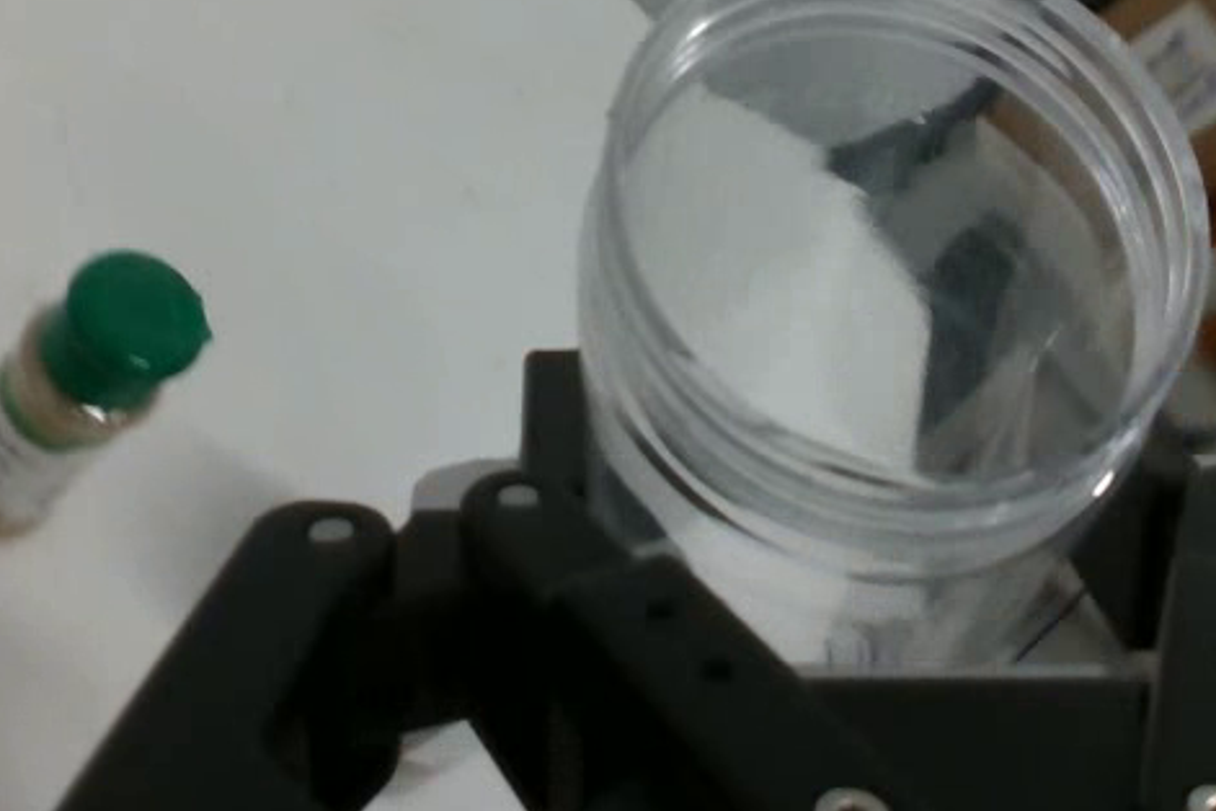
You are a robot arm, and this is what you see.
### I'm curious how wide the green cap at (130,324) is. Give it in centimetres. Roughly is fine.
4

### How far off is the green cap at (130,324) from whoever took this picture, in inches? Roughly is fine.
15

